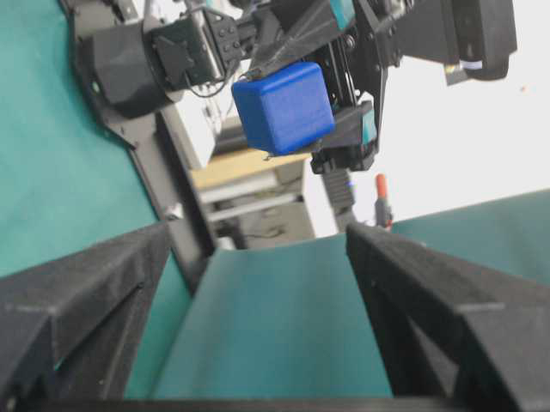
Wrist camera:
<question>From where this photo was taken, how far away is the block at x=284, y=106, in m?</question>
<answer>Looks like 0.295 meters.</answer>
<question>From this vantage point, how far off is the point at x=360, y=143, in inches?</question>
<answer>Maybe 14.2 inches.</answer>
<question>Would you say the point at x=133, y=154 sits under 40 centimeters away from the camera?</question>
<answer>No.</answer>
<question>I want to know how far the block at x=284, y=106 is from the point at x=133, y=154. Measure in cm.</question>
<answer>I'd say 51.8 centimeters.</answer>
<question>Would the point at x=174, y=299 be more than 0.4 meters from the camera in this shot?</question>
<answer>Yes.</answer>
